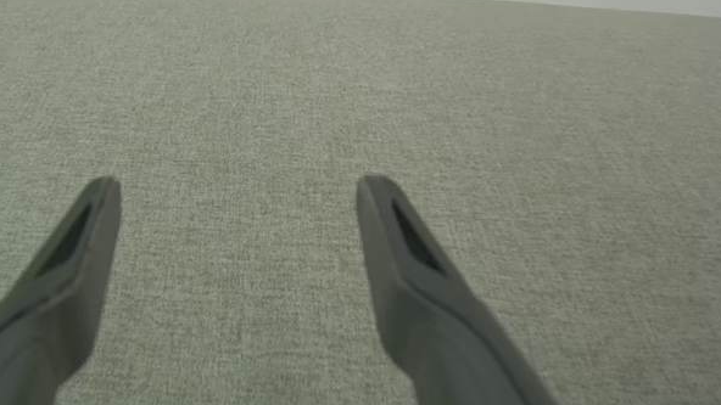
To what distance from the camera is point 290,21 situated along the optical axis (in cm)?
34.9

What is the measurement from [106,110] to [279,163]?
0.083 m

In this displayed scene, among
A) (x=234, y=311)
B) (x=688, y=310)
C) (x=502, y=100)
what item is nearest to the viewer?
(x=234, y=311)

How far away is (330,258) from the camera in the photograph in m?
0.207

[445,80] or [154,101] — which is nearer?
[154,101]

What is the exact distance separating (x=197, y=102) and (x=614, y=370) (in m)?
0.184

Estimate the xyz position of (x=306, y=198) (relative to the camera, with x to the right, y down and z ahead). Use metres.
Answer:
(-0.021, -0.001, 0.225)

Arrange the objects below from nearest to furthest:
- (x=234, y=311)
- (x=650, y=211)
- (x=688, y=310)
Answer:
(x=234, y=311)
(x=688, y=310)
(x=650, y=211)

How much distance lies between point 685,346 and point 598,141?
0.331 feet

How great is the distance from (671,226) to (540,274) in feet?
0.203

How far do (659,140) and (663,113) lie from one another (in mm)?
27

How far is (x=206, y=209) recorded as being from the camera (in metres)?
0.213

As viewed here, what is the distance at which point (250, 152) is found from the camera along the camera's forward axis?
23.9 cm

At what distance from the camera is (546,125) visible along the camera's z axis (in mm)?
286

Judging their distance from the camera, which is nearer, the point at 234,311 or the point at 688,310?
the point at 234,311

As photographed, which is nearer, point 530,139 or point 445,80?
point 530,139

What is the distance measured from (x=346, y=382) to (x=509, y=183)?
0.112 m

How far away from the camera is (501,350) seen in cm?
7.4

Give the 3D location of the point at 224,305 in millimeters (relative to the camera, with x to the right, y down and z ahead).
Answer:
(-42, 33, 186)

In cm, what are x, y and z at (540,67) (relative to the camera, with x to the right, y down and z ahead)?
(9.2, -7.1, 33.3)

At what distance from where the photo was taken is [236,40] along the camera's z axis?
0.315m

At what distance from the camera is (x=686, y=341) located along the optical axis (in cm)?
21.1

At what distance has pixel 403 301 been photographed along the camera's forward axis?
84mm
